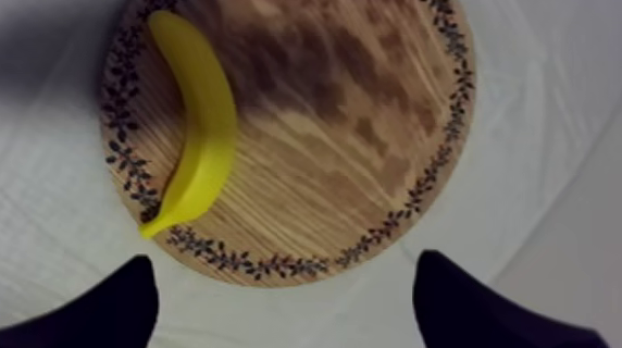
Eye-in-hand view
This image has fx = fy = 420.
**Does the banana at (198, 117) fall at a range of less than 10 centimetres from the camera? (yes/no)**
no

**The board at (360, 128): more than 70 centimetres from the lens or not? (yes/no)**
no

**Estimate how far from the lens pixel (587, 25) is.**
38.8 centimetres

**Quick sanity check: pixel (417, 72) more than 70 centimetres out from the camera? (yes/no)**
no

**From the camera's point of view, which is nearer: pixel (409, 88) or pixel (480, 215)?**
pixel (409, 88)

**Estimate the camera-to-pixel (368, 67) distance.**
31.1 centimetres

